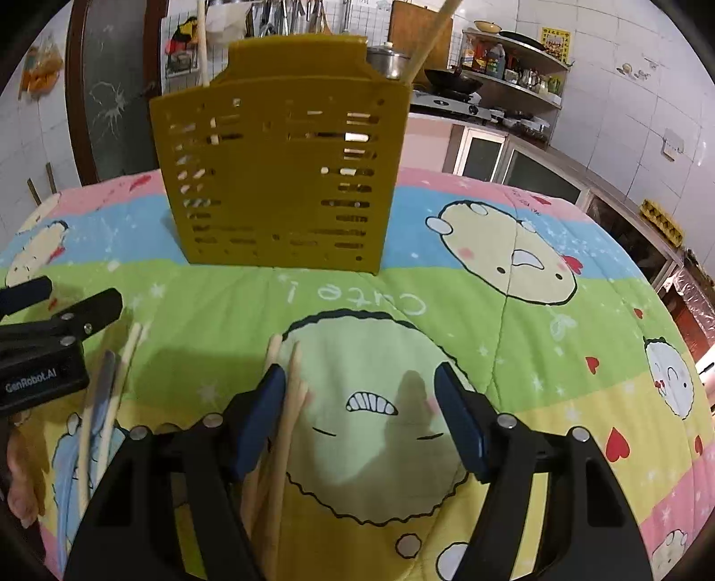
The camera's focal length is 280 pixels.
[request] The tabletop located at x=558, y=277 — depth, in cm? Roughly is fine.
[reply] 20 centimetres.
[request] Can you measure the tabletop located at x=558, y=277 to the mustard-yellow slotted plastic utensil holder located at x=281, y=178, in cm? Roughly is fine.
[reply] 24 centimetres.
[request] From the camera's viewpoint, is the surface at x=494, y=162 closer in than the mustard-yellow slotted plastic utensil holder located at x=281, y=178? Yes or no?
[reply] No.
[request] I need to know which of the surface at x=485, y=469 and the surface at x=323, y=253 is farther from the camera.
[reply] The surface at x=323, y=253.
